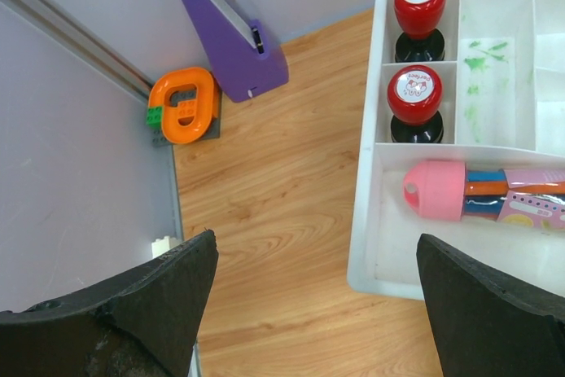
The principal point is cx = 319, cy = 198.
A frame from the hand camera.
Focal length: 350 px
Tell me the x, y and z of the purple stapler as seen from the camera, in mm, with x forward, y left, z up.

(510, 108, 211)

